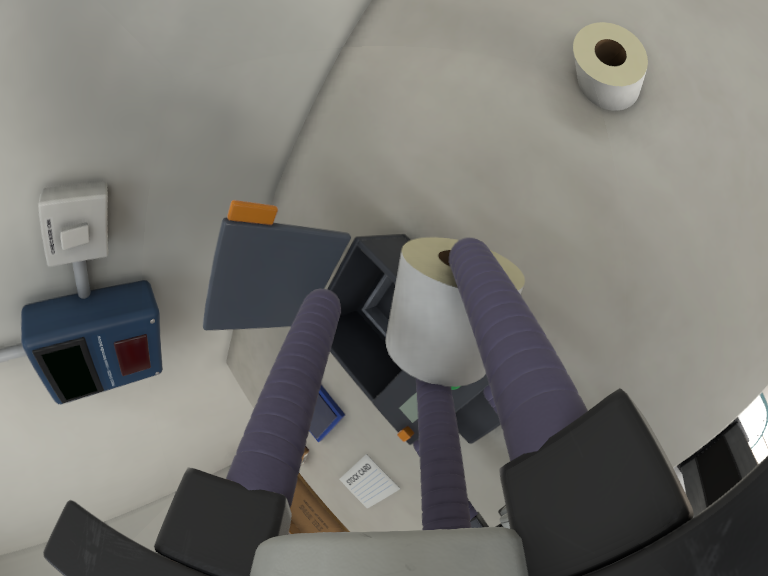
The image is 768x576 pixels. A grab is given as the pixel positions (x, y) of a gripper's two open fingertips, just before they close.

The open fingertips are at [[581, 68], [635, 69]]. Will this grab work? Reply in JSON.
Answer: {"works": false, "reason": "too_narrow"}

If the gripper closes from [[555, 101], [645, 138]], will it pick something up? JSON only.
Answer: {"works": false, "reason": "slips"}

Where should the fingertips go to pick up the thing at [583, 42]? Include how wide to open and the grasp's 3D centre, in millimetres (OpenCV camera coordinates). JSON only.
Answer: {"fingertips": [[563, 61], [655, 84]], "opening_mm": 80, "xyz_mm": [178, -171, 153]}

